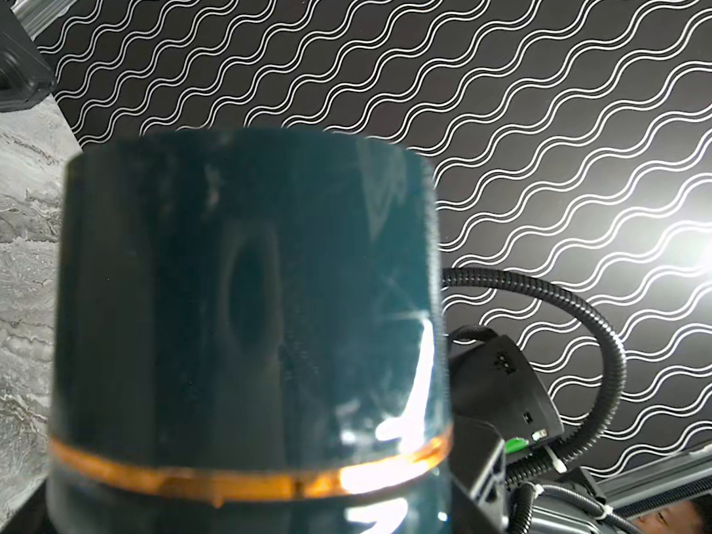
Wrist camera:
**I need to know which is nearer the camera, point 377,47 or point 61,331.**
Point 61,331.

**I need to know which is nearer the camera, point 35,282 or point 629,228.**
Point 35,282.

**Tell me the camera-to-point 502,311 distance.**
70.3 centimetres.

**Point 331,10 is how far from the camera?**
61.9 centimetres.

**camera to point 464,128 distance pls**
64.8 centimetres.

